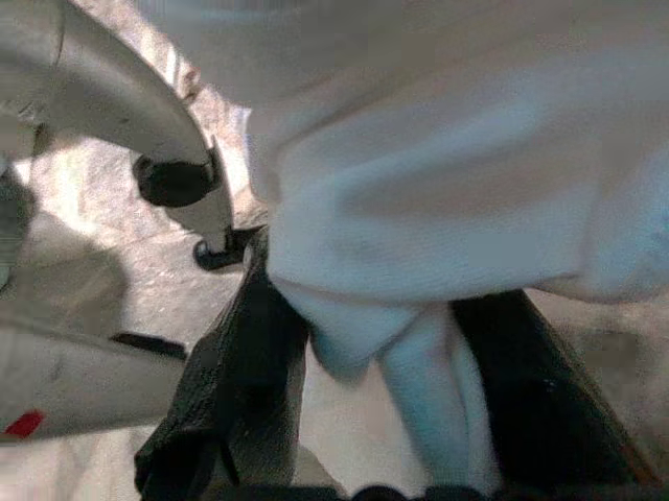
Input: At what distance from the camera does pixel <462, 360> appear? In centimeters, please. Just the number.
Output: 6.2
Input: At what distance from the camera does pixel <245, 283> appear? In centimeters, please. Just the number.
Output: 7.9
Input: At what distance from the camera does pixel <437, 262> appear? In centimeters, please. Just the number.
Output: 5.7
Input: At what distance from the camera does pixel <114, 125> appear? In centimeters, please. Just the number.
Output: 37.7
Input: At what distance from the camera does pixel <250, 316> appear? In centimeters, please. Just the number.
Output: 7.0
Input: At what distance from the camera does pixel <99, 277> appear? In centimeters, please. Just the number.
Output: 80.8
